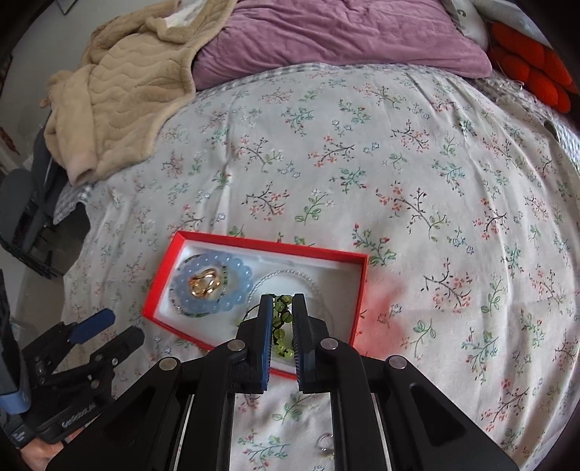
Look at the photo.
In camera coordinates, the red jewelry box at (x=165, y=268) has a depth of 7.7 inches.
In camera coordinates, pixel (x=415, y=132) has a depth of 9.2 inches.
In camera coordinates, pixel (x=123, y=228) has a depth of 13.8 inches.
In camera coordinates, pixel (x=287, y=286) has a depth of 6.8 inches.
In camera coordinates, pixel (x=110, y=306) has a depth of 10.3 inches.
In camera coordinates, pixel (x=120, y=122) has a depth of 17.1 inches.
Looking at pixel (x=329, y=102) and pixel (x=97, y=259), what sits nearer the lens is pixel (x=329, y=102).
